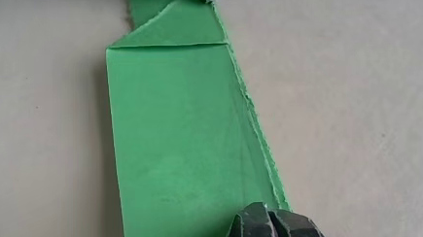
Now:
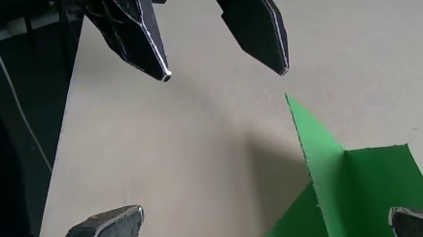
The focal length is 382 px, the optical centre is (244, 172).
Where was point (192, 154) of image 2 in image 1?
out of view
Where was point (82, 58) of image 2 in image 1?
out of view
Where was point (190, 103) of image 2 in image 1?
out of view
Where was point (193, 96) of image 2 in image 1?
out of view
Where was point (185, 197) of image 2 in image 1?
out of view
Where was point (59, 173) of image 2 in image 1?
out of view
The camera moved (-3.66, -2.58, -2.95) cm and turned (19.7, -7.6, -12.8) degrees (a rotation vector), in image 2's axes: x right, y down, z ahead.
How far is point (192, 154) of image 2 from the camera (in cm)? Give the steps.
In image 1: out of view, so can't triangulate
Depth by eye ≈ 20.8 cm
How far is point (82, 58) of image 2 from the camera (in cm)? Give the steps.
In image 1: out of view, so can't triangulate
Depth by eye ≈ 27.3 cm
